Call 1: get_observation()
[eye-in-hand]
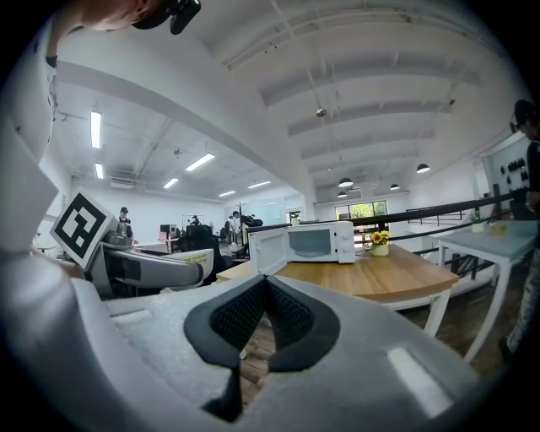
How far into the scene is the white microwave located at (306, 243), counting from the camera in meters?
1.05
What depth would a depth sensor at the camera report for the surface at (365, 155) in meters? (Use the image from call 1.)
4.01
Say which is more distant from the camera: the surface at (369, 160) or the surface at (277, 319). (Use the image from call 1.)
surface at (369, 160)
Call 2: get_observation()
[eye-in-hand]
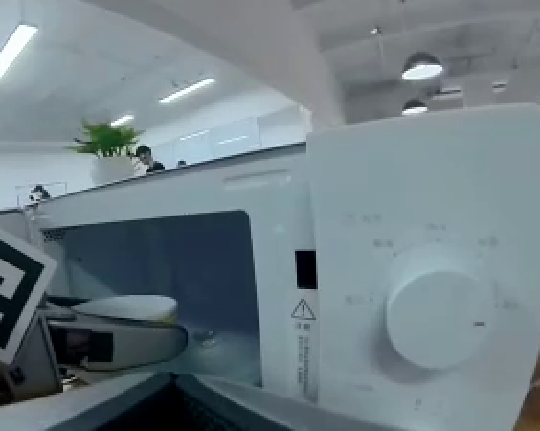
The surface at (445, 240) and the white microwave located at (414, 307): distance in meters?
0.03
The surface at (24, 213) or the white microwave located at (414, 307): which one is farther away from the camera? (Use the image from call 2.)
surface at (24, 213)
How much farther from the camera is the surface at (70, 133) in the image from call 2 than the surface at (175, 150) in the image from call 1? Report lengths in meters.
2.45
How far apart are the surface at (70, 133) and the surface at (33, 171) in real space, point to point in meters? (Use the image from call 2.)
1.12
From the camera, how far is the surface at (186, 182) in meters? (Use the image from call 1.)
5.15
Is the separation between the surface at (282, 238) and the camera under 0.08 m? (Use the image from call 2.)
Nope.
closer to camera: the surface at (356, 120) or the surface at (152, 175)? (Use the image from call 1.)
surface at (356, 120)
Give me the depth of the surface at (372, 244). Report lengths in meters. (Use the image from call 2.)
0.12
